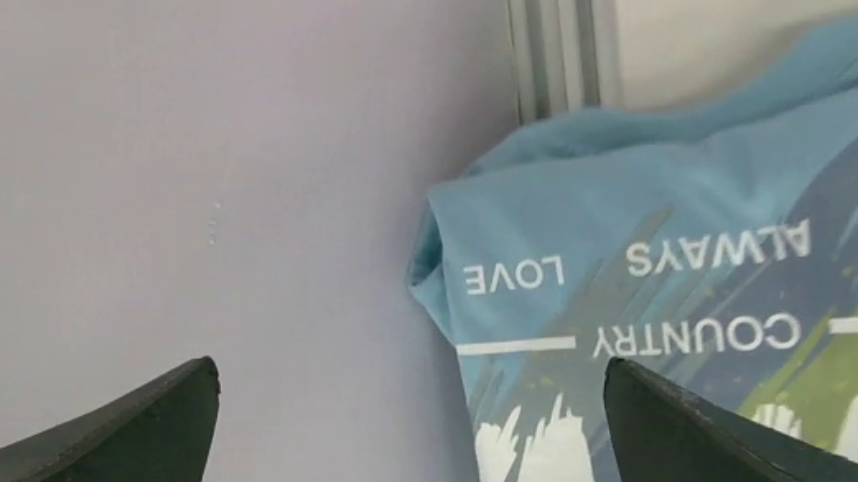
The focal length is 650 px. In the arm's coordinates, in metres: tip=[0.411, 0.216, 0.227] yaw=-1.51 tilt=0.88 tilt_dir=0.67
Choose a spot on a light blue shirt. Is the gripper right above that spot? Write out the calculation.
Light blue shirt: pixel (677, 323)
Where the gripper would land: (605, 286)
Gap right in the picture ≈ 0.029 m
Gap up in the picture ≈ -0.011 m
Picture right, in the arm's axes = (cos(yaw), sin(yaw)) = (cos(-1.51), sin(-1.51)) = (0.061, -0.998)
Picture up, in the arm's axes = (-sin(yaw), cos(yaw)) = (0.998, 0.061)
Move = gap right × picture right + gap up × picture up = 0.029 × (0.061, -0.998) + (-0.011) × (0.998, 0.061) = (-0.009, -0.030) m
Target = tip + move = (0.411, 0.216) + (-0.009, -0.030) = (0.402, 0.186) m
Length of the move = √((-0.009)² + (-0.030)²) = 0.031 m
Lined up (within 0.02 m)? 0.031 ≥ 0.02, so no
